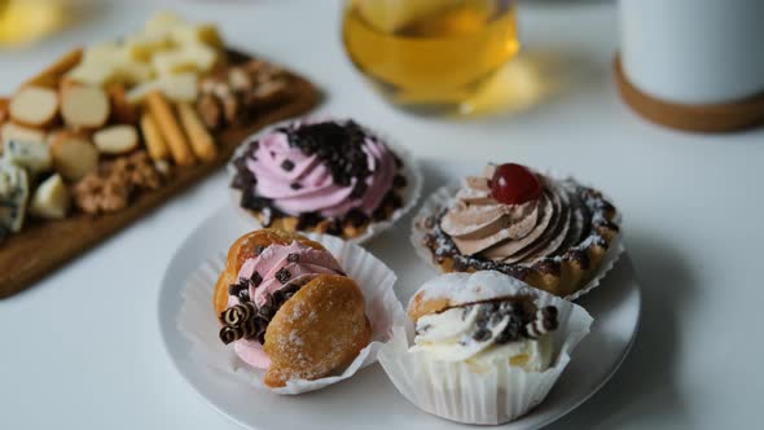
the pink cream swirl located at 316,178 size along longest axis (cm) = 6.1
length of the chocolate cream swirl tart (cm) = 8.0
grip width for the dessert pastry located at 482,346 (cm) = 7.4
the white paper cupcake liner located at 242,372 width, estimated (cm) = 8.5
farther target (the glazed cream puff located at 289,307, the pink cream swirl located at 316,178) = pink cream swirl
